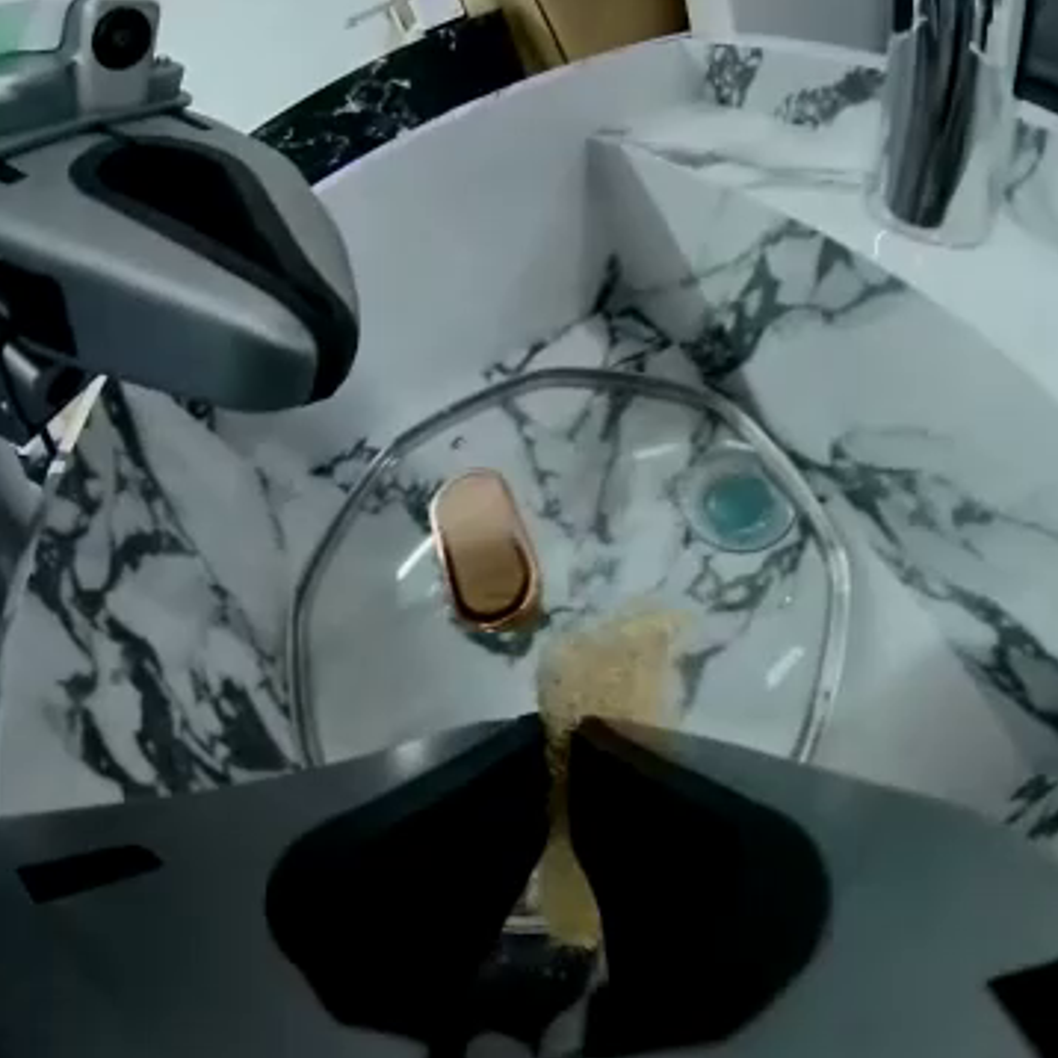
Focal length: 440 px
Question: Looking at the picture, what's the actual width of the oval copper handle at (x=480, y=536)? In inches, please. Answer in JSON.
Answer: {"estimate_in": 1.3}

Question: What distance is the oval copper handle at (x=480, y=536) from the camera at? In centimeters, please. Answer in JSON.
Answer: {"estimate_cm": 17.2}

